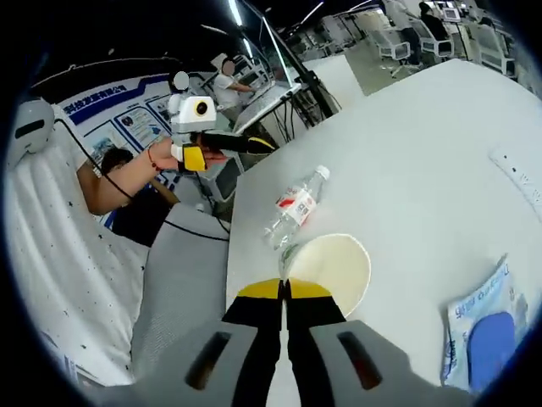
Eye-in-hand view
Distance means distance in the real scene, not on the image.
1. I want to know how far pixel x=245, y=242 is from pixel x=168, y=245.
roughly 18.3 cm
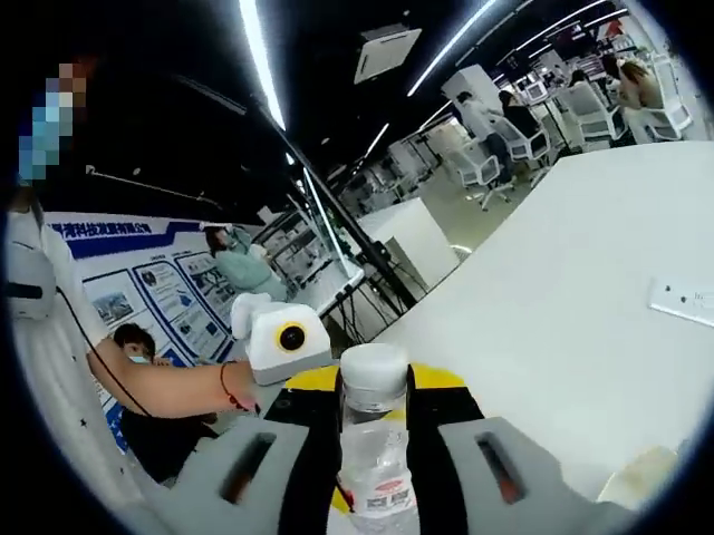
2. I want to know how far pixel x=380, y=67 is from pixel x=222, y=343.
roughly 395.2 cm
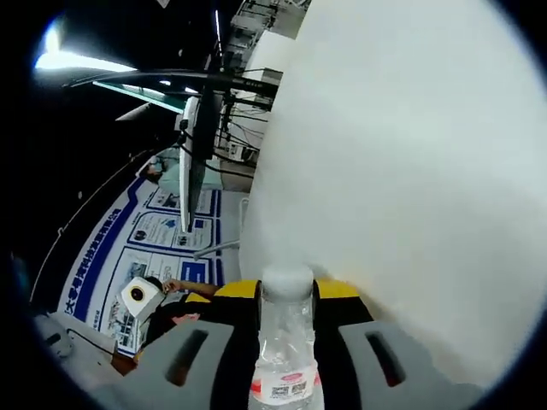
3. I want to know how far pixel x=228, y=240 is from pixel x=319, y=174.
roughly 216.1 cm
